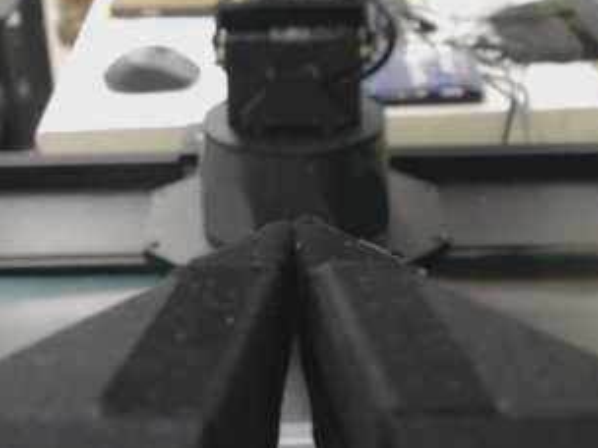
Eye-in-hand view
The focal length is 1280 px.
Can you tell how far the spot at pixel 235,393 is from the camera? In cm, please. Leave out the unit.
10.0
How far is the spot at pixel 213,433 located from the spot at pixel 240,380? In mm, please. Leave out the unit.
12
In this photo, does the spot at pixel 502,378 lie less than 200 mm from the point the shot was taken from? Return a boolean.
True
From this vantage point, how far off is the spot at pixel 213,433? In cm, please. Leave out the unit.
9.2
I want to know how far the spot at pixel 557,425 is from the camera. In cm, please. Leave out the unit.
8.4
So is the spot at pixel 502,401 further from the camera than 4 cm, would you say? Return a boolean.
True
